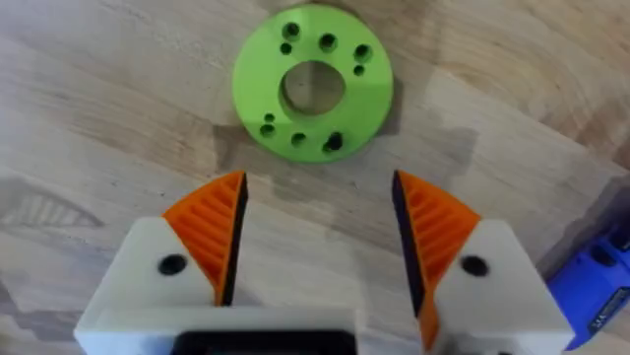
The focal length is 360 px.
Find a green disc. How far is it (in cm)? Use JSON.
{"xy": [313, 34], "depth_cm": 18.1}
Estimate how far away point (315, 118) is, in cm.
21.6
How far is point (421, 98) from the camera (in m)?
0.220
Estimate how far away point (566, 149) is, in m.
0.240
